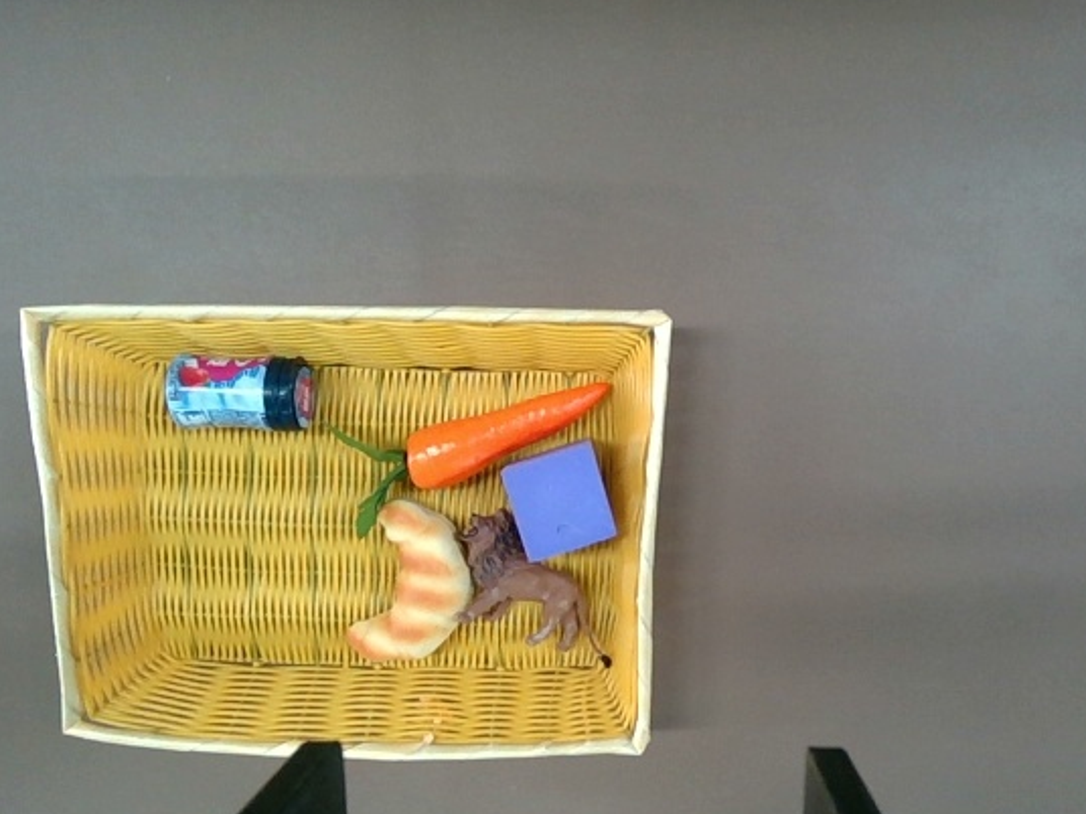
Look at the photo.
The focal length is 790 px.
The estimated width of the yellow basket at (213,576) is 0.376 meters.
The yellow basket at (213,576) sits 0.556 meters from the camera.
